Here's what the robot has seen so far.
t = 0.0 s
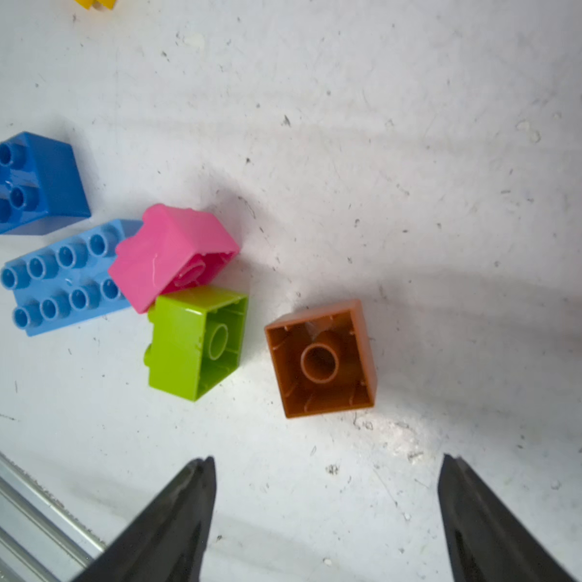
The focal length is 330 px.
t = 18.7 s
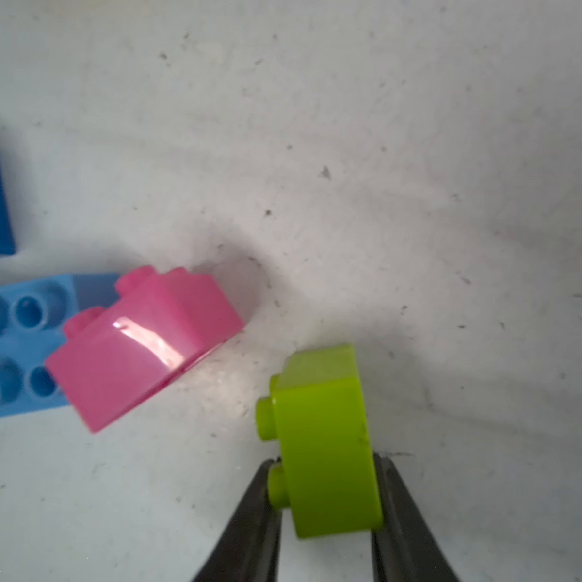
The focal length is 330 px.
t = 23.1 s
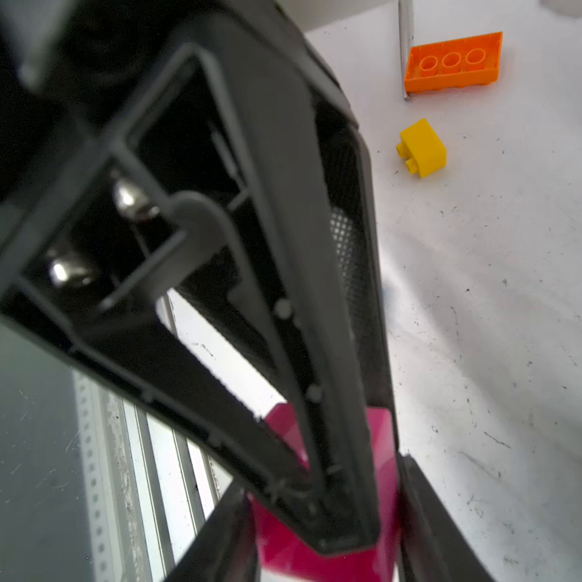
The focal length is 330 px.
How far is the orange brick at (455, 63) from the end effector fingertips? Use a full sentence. The separation between the fingertips and the orange brick at (455, 63) measures 27.9 centimeters.
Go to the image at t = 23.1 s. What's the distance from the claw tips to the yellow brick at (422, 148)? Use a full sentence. The distance separating the yellow brick at (422, 148) from the fingertips is 20.2 centimeters.
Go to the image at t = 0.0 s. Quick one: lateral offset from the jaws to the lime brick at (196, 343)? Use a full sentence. Compared with the fingertips, the lime brick at (196, 343) sits off to the side by 4.5 centimeters left.
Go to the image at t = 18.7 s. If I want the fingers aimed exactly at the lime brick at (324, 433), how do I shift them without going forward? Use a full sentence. Pointing the fingers straight at the lime brick at (324, 433) calls for a shift of 0.1 centimeters left and 3.0 centimeters up.
